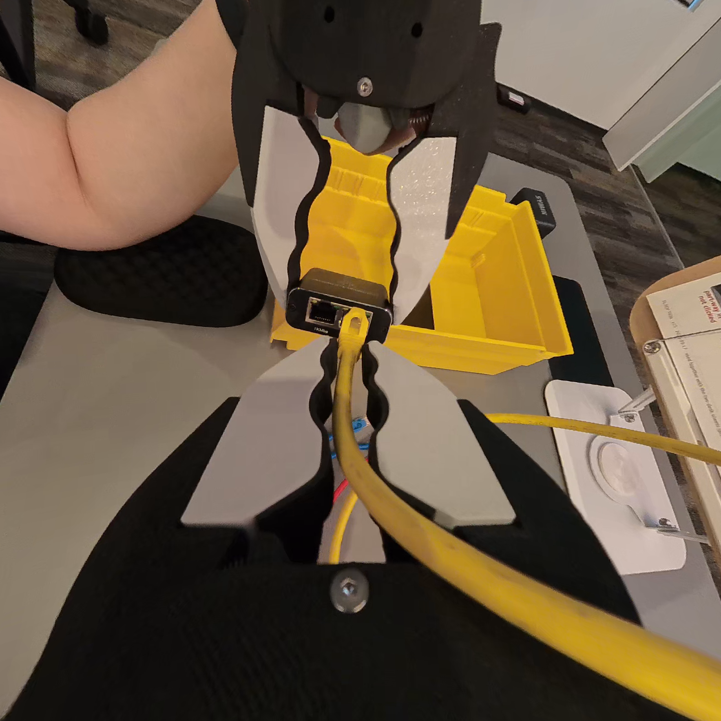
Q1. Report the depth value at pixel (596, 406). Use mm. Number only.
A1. 458

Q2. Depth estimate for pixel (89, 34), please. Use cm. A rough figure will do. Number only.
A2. 133

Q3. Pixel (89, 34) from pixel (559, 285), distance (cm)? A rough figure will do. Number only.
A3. 205

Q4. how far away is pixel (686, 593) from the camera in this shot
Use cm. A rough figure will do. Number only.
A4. 39

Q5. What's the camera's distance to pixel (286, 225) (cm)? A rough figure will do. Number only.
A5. 15

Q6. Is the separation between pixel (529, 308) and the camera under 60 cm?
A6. Yep

